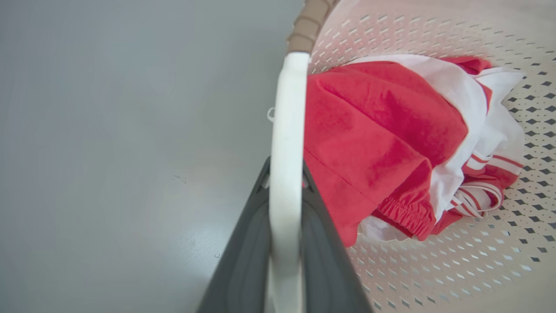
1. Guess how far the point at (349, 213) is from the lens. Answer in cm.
That's 14.0 cm.
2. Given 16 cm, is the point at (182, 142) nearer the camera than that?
no
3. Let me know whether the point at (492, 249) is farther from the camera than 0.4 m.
no
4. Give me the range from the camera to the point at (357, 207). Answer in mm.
140 mm or so.
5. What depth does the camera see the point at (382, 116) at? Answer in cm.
15.0 cm.
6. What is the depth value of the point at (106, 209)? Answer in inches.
I'd estimate 8.4 in.
